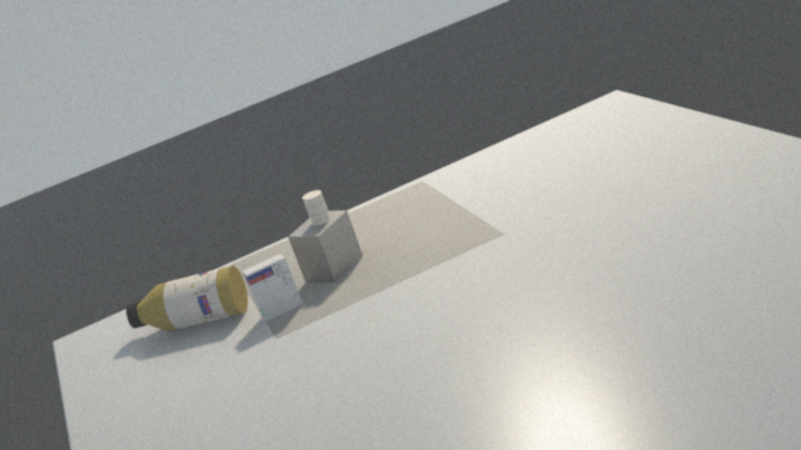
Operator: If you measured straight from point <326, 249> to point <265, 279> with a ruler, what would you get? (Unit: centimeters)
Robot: roughly 8 cm
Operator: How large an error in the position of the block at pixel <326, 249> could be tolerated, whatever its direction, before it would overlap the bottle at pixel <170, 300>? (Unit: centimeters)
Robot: roughly 7 cm
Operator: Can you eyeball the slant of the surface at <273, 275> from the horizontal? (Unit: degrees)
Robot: roughly 90 deg
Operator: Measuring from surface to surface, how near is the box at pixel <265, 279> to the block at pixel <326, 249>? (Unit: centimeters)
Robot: roughly 4 cm
